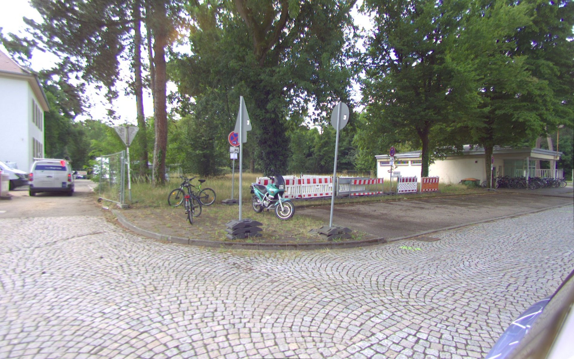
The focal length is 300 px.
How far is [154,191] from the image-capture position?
42.8 feet

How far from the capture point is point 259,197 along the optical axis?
9.69 m

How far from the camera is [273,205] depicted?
9284 millimetres

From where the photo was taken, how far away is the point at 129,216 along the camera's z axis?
8.93 meters

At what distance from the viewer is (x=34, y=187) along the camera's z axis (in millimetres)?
14785

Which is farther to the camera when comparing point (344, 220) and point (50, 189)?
point (50, 189)

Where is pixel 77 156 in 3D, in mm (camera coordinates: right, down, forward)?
(-48344, -4521, 69812)

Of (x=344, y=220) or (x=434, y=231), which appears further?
(x=344, y=220)

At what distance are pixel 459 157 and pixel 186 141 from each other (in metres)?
29.6

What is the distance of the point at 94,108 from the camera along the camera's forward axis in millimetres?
12762

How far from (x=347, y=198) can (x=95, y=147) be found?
47.5 ft

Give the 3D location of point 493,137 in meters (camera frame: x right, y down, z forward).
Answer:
(18.53, -3.28, 26.17)

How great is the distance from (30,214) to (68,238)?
14.2 ft

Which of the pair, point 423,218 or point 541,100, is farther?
point 541,100

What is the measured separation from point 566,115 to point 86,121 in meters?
30.6

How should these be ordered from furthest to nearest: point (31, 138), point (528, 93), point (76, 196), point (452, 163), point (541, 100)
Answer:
point (452, 163)
point (31, 138)
point (528, 93)
point (541, 100)
point (76, 196)

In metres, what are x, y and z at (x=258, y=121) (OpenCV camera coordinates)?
(-1.25, -2.59, 14.74)

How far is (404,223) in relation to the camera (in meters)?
9.38

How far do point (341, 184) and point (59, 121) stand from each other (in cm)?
6131

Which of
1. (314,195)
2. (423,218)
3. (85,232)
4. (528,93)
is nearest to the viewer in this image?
(85,232)

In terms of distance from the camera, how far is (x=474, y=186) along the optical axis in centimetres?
2756

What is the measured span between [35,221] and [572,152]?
93832mm

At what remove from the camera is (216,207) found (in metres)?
11.4
